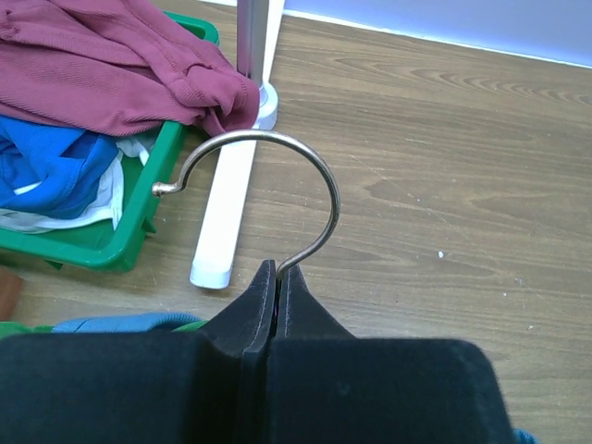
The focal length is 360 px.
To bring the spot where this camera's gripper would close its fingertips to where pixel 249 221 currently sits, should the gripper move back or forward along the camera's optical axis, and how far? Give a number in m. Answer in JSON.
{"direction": "forward", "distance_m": 0.174}

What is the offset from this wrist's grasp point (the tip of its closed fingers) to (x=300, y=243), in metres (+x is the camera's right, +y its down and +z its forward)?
(0.008, -0.004, 0.171)

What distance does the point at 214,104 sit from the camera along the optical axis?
0.287 metres

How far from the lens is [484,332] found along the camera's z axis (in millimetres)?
304

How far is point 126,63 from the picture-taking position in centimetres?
29.8

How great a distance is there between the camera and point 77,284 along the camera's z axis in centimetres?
28.3

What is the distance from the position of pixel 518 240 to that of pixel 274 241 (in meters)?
0.235

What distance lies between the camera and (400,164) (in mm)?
369

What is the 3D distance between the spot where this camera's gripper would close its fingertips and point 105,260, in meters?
0.143

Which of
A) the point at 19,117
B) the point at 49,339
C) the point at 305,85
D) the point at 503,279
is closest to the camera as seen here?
the point at 49,339

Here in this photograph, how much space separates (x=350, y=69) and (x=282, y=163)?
6.19 inches

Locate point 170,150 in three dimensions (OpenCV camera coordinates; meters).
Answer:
(-0.099, -0.059, 0.280)

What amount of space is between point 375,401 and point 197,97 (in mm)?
288

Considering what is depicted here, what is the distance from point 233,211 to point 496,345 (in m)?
0.246

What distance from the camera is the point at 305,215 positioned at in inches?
13.06

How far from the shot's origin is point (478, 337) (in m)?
0.302

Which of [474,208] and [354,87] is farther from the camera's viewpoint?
[354,87]

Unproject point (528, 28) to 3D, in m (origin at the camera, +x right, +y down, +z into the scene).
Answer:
(0.287, -0.247, 0.446)

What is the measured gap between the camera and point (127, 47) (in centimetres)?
30.4

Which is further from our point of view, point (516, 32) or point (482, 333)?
point (516, 32)

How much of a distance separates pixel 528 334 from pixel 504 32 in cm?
37.5

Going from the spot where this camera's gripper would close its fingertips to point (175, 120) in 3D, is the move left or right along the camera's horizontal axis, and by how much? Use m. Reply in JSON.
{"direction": "left", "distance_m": 0.090}

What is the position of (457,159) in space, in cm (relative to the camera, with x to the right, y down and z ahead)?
(16.8, -7.1, 38.1)

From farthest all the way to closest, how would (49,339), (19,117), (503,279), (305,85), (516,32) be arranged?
(516,32) > (305,85) > (503,279) > (19,117) > (49,339)

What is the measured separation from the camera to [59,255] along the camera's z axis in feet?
0.753

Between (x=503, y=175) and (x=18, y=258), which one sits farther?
(x=503, y=175)

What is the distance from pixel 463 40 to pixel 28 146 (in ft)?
1.635
